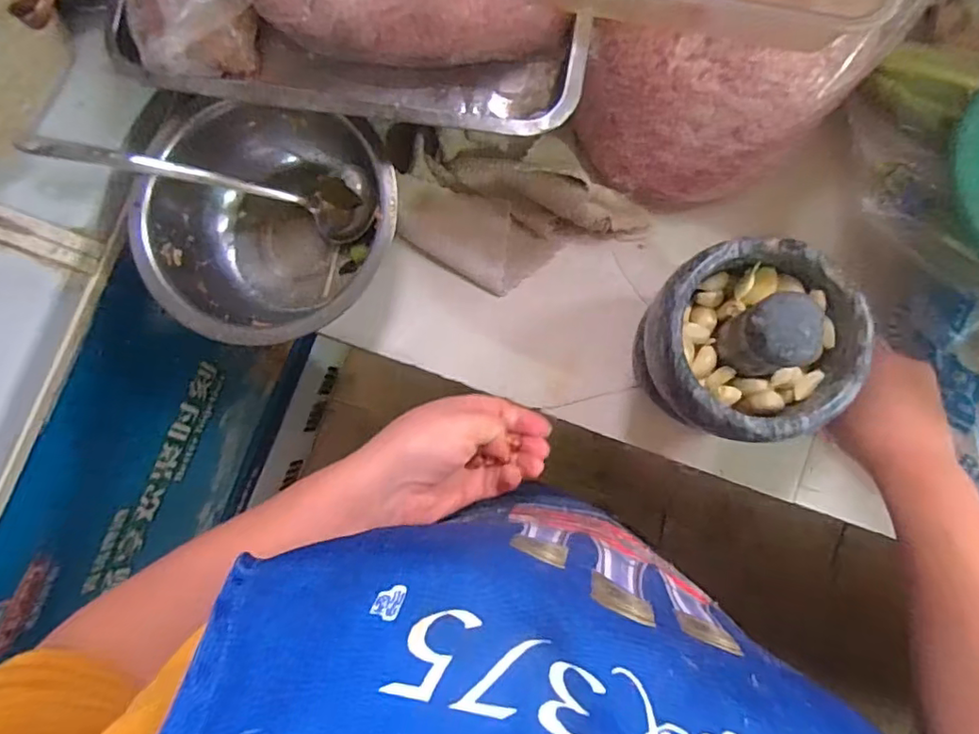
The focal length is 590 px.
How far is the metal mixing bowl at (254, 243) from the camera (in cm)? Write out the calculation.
Opposite edges: (125, 220), (397, 220)
Actual size ≈ 24.5 cm
Size in pixels = 397 - 125 = 272 px
Depth = focal length · actual size / size in pixels = 590 · 24.5 / 272 = 53.1 cm
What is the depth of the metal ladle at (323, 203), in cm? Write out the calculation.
Opposite edges: (23, 152), (370, 192)
Actual size ≈ 30.7 cm
Size in pixels = √((370 - 23)² + (192 - 152)²) = 349 px
Depth = focal length · actual size / size in pixels = 590 · 30.7 / 349 = 51.9 cm
